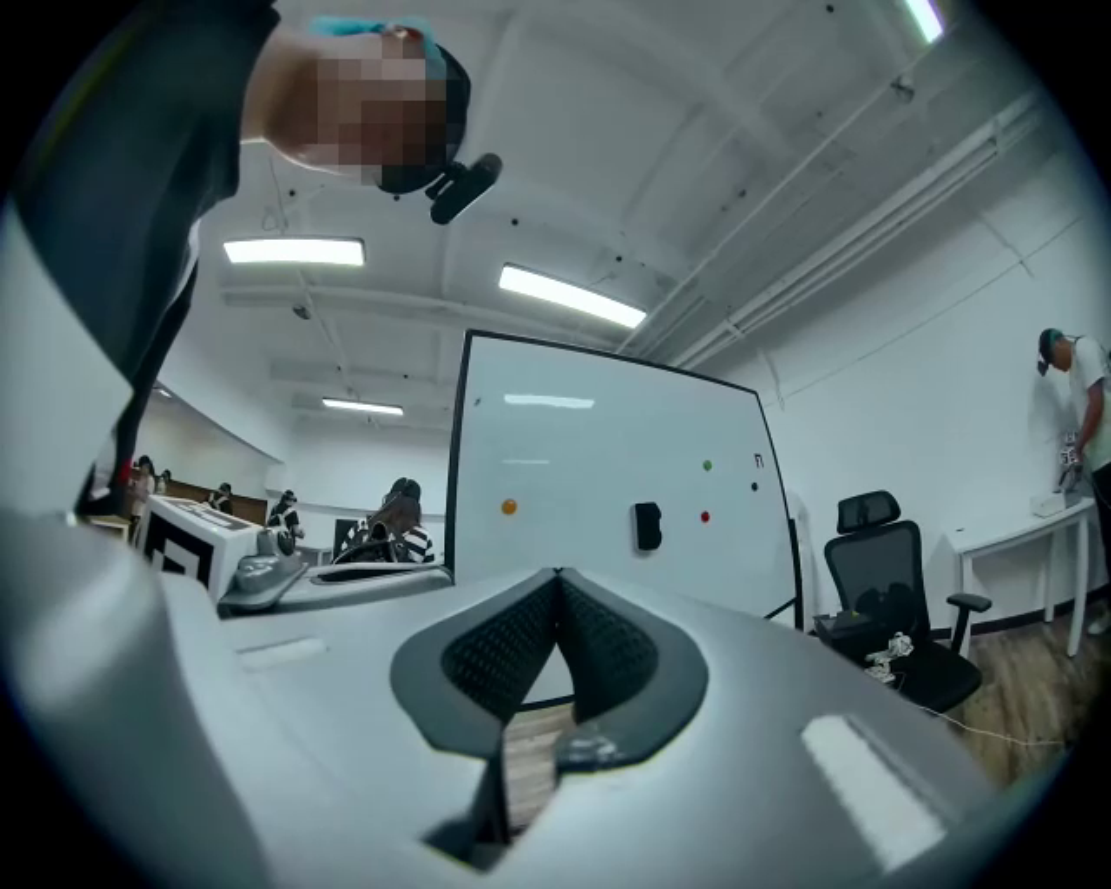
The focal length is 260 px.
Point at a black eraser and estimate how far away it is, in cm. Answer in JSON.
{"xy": [646, 523], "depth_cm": 61.4}
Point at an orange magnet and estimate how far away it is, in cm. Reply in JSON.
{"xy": [509, 509], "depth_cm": 55.9}
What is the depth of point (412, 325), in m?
3.01
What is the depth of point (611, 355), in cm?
81.9
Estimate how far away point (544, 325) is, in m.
3.17
